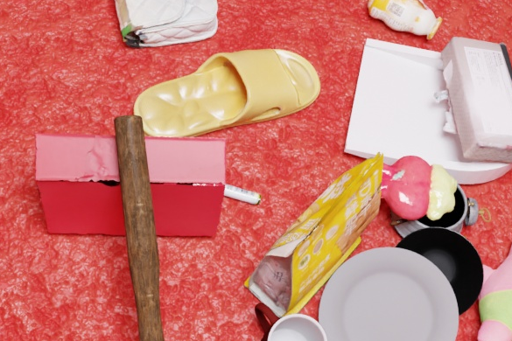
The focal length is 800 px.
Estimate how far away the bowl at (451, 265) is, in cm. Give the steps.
Edges: (413, 231), (477, 300)
Real size parallel to the image plane ≈ 12.3 cm
Size in the image = √((477 − 413)² + (300 − 231)²) = 94 px
Distance = focal length × real size ÷ size in the image = 800 × 12.3 ÷ 94 = 104.7 cm
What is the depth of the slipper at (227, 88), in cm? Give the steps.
Edges: (133, 111), (316, 72)
Real size parallel to the image plane ≈ 25.0 cm
Size in the image = √((316 − 133)² + (111 − 72)²) = 187 px
Distance = focal length × real size ÷ size in the image = 800 × 25.0 ÷ 187 = 107.0 cm
